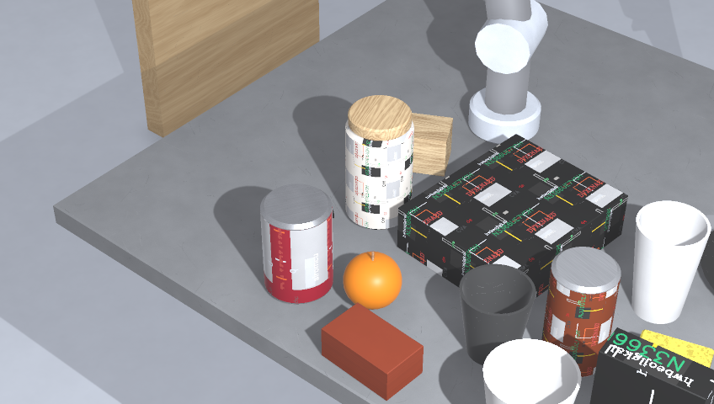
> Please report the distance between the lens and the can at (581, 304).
1.20m.
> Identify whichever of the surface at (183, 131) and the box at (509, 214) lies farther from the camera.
The surface at (183, 131).
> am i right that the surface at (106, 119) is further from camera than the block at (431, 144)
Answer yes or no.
Yes.
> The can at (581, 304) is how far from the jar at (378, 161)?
0.29m.
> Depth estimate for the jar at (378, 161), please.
1.38m.
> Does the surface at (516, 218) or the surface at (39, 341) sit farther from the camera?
The surface at (39, 341).
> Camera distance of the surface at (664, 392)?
1.05m.
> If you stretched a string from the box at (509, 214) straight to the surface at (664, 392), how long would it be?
0.37m.
